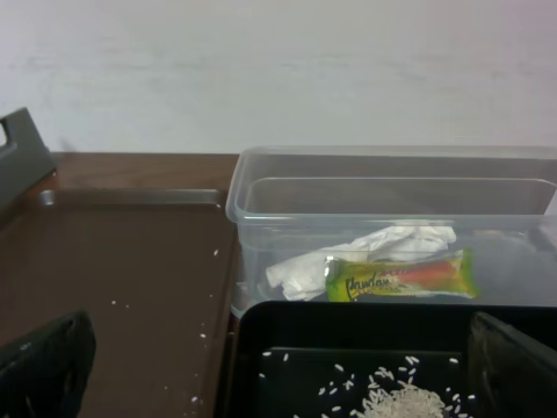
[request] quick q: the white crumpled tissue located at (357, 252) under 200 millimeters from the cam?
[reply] No
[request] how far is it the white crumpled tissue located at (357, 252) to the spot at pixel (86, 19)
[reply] Looks like 513 millimeters.
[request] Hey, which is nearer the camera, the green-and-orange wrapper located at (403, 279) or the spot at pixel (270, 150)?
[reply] The green-and-orange wrapper located at (403, 279), it seems.
